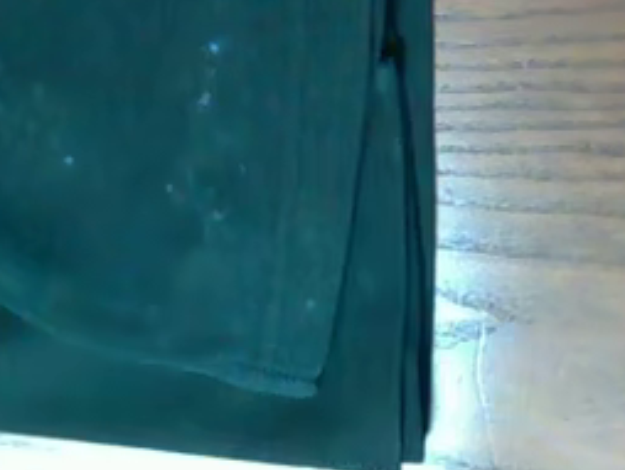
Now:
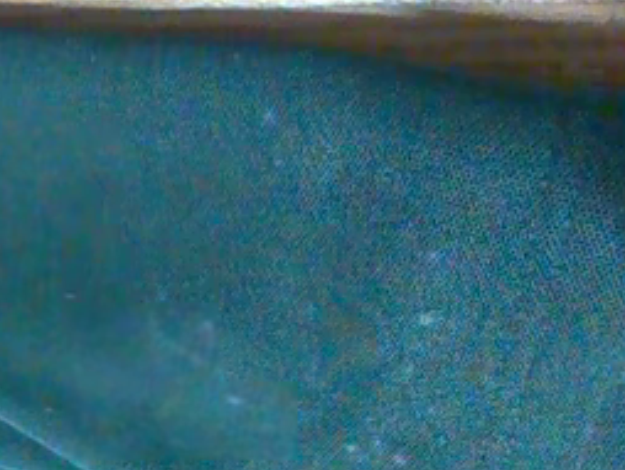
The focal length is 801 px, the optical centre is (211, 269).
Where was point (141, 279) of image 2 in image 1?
out of view
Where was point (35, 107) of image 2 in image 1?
out of view
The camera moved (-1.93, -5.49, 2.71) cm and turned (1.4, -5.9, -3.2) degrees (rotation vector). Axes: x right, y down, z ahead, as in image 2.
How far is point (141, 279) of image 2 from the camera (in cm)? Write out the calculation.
Same point in image 1: out of view, so can't triangulate
Depth by eye ≈ 18.4 cm
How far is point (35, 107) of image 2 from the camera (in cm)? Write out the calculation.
Same point in image 1: out of view, so can't triangulate
Depth by eye ≈ 18.1 cm
